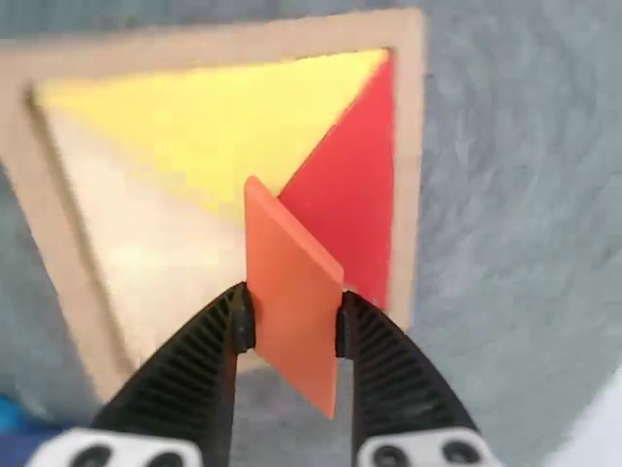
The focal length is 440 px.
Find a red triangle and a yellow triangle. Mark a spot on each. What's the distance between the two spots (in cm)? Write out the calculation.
Red triangle: at (340, 194), depth ≈ 15.7 cm
Yellow triangle: at (208, 126), depth ≈ 13.2 cm
Difference across the image ≈ 4.5 cm
Depth difference = 15.7 − 13.2 = 2.5 cm
Total distance = √(difference across the image² + depth difference²) = √(4.5² + 2.5²) = 5.1 cm
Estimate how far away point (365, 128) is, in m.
0.15
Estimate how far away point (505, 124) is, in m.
0.18
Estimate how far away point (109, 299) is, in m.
0.15
